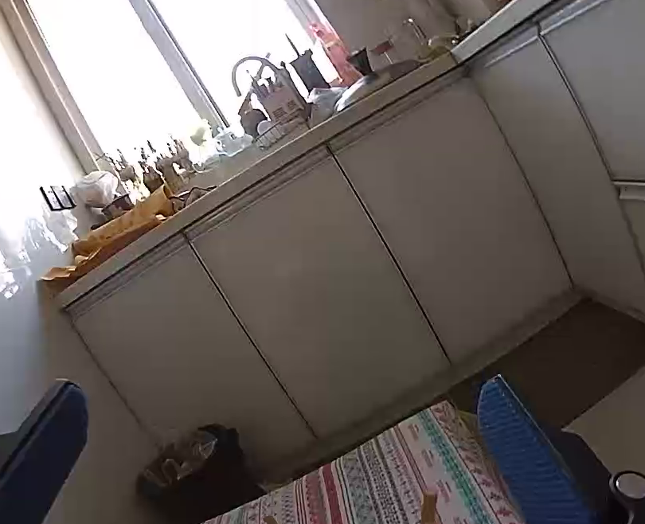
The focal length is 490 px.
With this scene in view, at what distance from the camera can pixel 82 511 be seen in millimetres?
819

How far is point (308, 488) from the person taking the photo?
2.150 ft

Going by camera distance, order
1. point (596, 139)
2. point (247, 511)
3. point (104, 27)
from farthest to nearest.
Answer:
1. point (104, 27)
2. point (596, 139)
3. point (247, 511)

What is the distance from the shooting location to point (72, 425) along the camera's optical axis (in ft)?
0.299

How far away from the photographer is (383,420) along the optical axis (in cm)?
124.8

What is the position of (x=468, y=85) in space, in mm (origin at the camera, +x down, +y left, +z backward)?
(-426, -363, -1112)

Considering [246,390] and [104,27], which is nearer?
[246,390]

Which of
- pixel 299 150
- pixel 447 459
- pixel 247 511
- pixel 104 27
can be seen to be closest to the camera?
pixel 447 459

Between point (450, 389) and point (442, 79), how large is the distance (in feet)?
2.587

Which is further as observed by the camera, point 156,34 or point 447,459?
point 156,34

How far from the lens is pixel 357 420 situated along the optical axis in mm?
1249

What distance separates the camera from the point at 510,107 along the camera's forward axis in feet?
3.355

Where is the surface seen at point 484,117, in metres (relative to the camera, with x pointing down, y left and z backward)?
(-0.350, -0.403, -1.128)

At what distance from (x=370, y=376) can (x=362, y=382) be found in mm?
26

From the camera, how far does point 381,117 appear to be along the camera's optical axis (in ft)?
3.673

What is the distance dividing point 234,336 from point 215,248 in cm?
22.4

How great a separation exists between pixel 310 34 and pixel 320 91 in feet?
0.916

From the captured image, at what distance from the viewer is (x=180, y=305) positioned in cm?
117.1

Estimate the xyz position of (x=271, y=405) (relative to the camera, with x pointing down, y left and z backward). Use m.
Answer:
(0.371, 0.129, -1.226)

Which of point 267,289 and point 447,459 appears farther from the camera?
point 267,289

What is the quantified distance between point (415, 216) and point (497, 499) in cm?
79.3

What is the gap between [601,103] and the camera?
688 millimetres

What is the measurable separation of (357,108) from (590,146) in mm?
539
